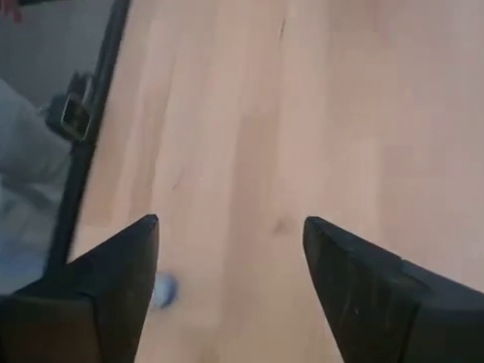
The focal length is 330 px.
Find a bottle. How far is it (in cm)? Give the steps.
Location: (165, 290)
Edge pixels: (164, 272), (164, 307)
Apparent size = 307 - 272 = 35 px
Actual size ~ 3.3 cm
Depth = focal length * actual size / apparent size = 330 * 3.3 / 35 = 31.1 cm
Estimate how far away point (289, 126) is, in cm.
35.5
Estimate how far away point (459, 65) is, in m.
0.320
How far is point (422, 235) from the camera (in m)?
0.281
